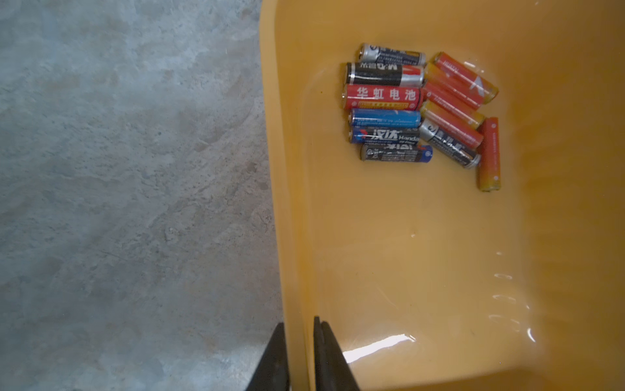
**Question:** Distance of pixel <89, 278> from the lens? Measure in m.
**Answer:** ~0.124 m

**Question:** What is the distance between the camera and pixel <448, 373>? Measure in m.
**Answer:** ~0.136 m

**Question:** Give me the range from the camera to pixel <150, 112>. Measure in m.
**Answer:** ~0.135 m

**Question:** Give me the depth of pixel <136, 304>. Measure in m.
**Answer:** ~0.124 m

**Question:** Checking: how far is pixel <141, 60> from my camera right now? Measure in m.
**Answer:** ~0.138 m

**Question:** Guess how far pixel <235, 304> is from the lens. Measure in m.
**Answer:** ~0.127 m

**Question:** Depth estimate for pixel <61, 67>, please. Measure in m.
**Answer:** ~0.134 m

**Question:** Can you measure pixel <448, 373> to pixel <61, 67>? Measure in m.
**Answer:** ~0.298 m

